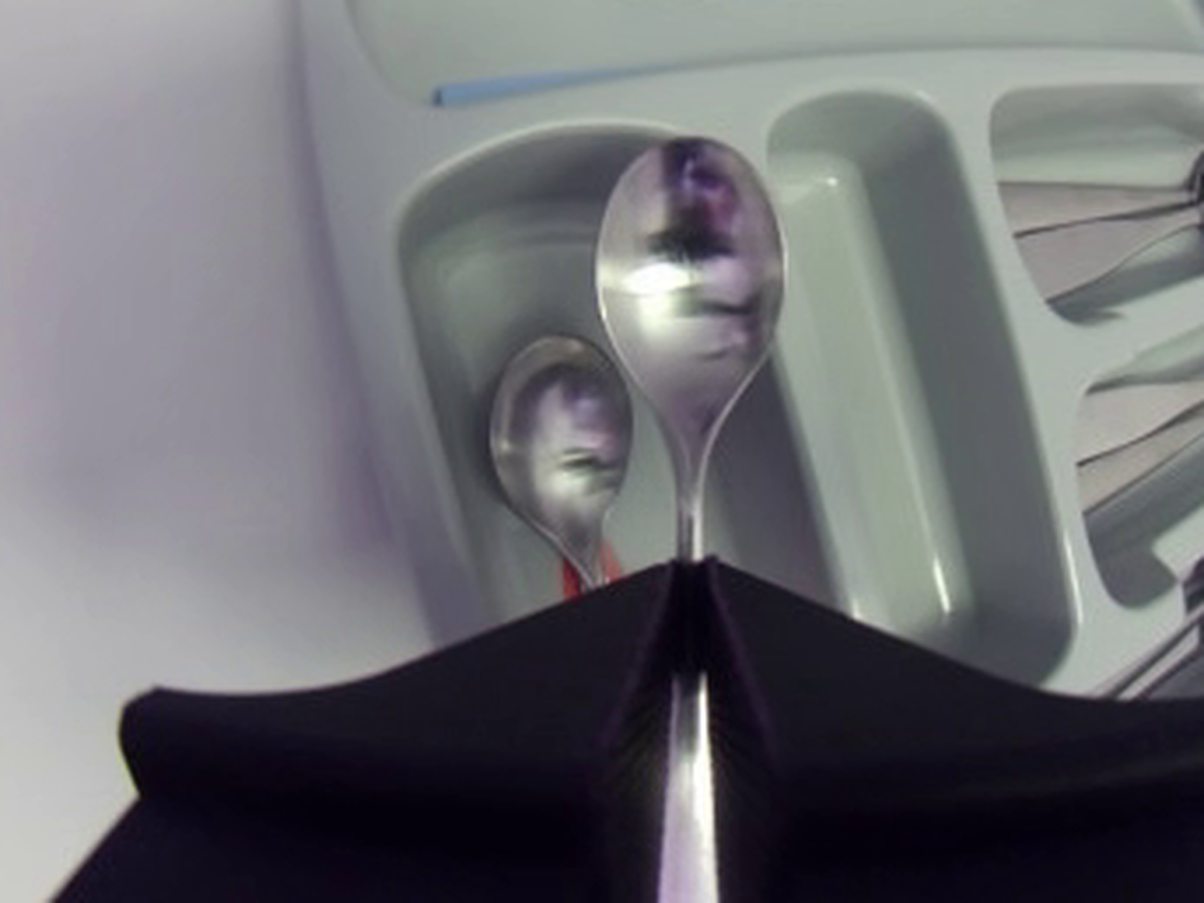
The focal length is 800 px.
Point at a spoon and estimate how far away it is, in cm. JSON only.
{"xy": [565, 400], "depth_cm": 14.2}
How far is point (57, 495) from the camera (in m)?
0.118
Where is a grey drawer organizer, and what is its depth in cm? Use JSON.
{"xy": [915, 85], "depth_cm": 14.7}
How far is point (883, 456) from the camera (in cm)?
17.3
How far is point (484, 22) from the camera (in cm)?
16.2
